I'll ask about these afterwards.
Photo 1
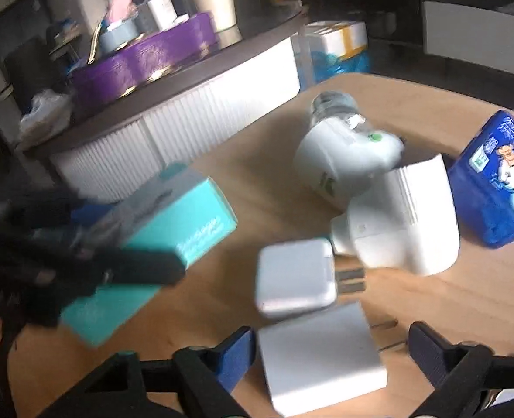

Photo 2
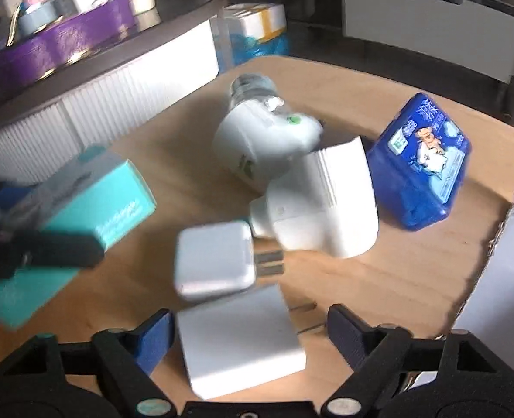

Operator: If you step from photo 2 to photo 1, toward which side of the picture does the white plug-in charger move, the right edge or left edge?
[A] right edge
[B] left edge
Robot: A
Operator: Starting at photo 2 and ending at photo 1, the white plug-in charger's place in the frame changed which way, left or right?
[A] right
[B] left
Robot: A
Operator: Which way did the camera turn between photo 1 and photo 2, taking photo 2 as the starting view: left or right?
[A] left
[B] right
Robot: A
